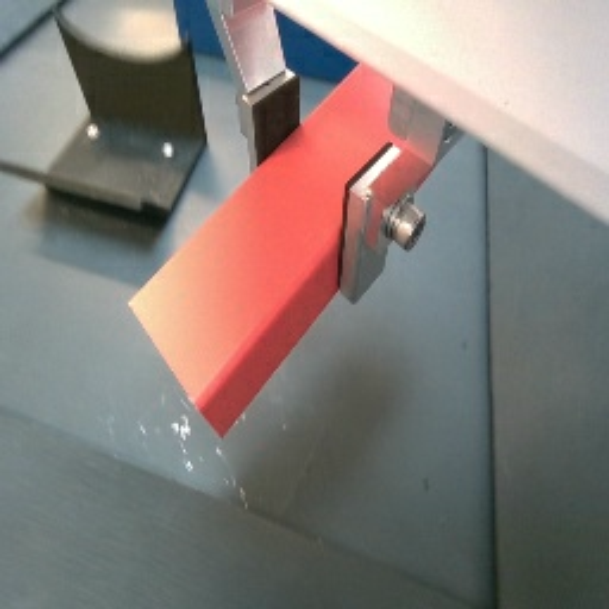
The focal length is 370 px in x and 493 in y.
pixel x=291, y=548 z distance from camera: 18cm
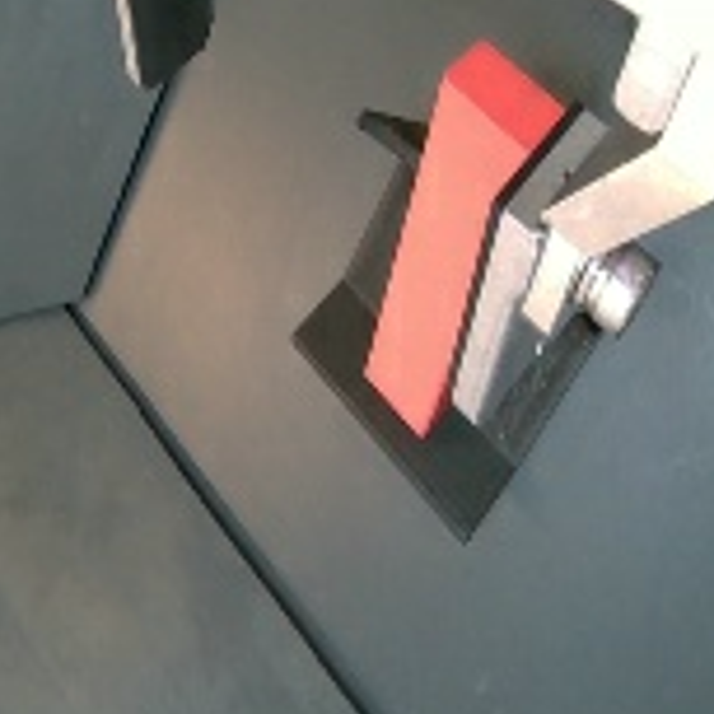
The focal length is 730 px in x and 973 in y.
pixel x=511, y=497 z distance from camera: 39cm
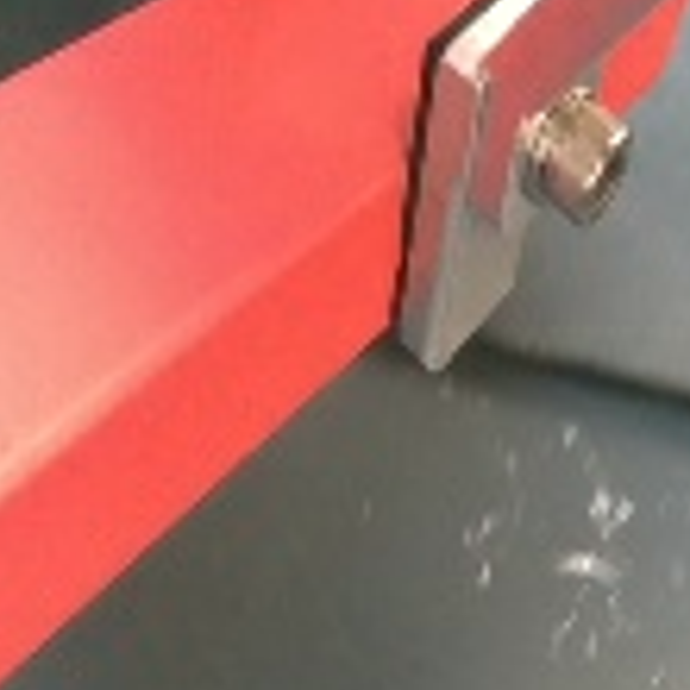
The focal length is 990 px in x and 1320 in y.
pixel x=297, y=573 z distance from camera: 24cm
